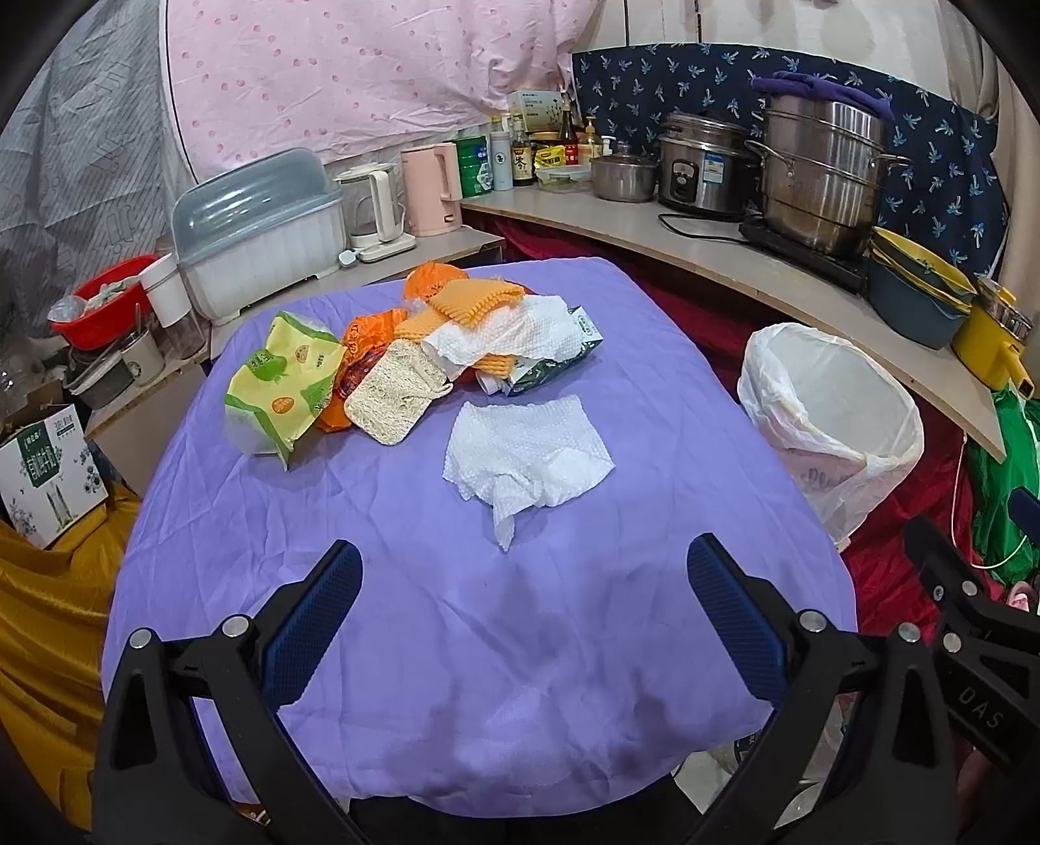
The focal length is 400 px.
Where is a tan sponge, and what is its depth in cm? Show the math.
Position in the image: (393, 400)
Edge pixels: (360, 429), (431, 356)
Size in the image = √((431 − 360)² + (429 − 356)²) = 102 px
Physical size ≈ 9.5 cm
Distance from the camera = focal length × physical size / size in the image = 400 × 9.5 / 102 = 37.3 cm
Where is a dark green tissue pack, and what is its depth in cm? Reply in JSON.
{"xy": [553, 363], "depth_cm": 38.3}
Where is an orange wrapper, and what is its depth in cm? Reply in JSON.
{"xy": [364, 338], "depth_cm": 39.9}
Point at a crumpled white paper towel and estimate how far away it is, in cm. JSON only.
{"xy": [528, 455], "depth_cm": 33.0}
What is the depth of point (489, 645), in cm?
22.1
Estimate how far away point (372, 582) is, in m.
0.252
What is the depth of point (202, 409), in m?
0.404
